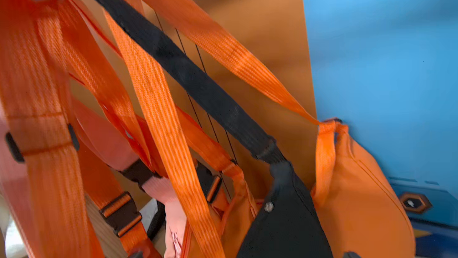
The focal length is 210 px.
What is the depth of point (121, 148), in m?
0.265
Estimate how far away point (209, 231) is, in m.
0.228
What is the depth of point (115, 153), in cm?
26.3
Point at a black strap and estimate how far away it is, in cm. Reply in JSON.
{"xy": [206, 92], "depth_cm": 15.9}
